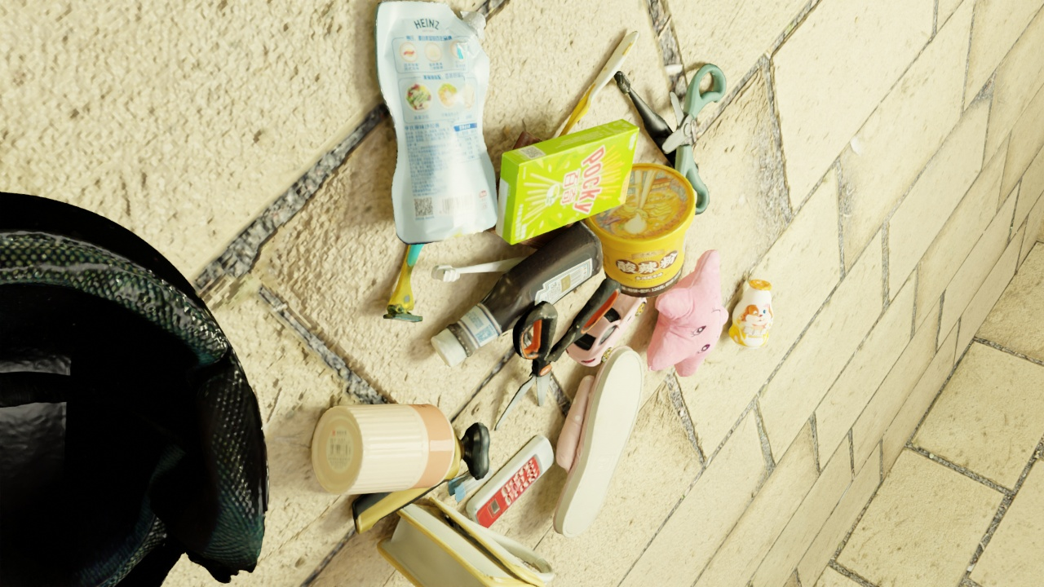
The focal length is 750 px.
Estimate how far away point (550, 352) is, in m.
0.818
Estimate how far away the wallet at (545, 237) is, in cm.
74.1
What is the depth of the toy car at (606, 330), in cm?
90.5
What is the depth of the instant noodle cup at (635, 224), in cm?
84.1
